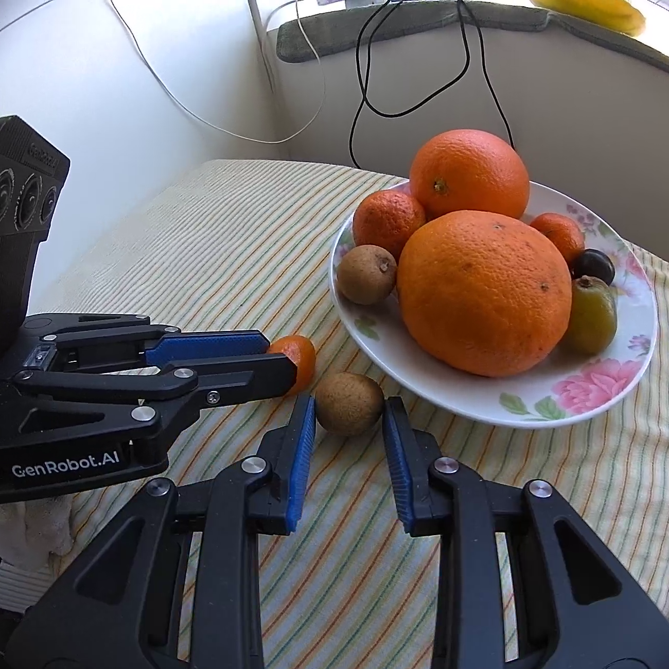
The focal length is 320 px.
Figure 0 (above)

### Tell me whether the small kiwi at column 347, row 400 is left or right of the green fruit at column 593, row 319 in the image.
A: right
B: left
B: left

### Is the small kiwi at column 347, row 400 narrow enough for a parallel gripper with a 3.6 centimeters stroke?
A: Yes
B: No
A: Yes

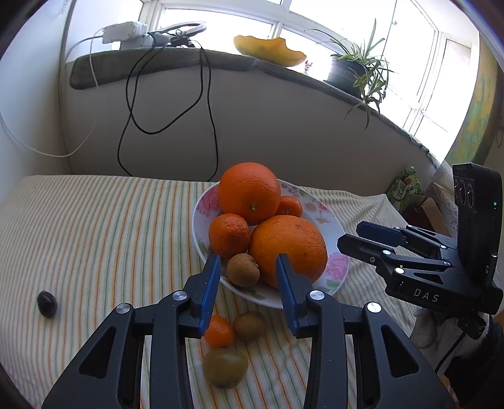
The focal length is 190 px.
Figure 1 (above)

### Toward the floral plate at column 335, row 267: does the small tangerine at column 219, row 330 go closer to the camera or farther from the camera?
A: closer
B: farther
B: farther

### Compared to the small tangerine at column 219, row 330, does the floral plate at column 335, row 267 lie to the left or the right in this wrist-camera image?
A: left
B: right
B: right

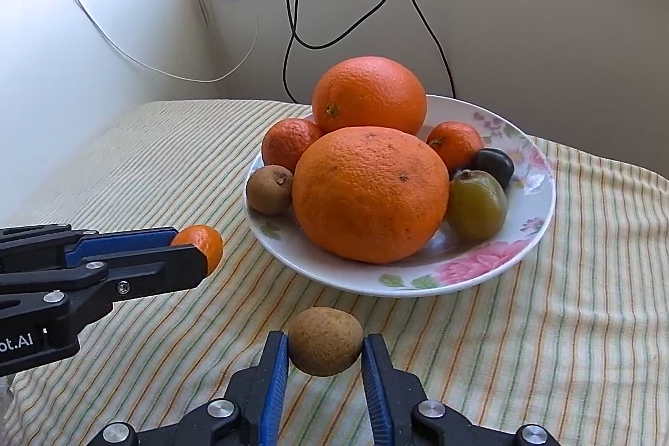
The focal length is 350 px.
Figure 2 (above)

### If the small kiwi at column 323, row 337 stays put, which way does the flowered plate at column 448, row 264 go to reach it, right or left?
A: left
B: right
A: left

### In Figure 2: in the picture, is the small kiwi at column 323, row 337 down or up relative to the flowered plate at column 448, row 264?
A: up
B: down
B: down

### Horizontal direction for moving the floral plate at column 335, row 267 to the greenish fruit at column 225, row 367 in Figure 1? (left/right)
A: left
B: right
A: left

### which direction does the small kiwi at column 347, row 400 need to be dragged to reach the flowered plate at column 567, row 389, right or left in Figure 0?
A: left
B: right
B: right

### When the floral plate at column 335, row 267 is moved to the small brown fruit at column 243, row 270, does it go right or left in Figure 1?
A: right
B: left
B: left

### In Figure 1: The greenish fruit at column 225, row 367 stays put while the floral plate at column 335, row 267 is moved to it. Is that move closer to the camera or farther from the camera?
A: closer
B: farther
A: closer

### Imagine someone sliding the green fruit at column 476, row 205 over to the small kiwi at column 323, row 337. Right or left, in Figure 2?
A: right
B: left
B: left

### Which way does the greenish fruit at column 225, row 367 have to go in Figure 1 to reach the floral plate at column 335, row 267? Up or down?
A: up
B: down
A: up

